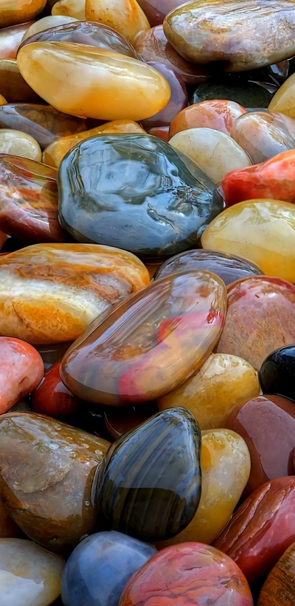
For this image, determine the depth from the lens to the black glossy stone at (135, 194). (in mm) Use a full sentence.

The range from the camera to the black glossy stone at (135, 194) is 254 mm.

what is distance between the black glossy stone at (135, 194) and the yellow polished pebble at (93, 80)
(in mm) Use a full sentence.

The segment joining the black glossy stone at (135, 194) and the yellow polished pebble at (93, 80) has a length of 49 mm.

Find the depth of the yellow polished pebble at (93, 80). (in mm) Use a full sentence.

Measured from the camera, the yellow polished pebble at (93, 80) is 279 mm away.

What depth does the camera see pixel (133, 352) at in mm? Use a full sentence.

Looking through the camera, pixel (133, 352) is about 209 mm away.

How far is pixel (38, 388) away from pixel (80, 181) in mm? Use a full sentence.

The real-world distance between pixel (38, 388) and pixel (80, 181) is approximately 67 mm.

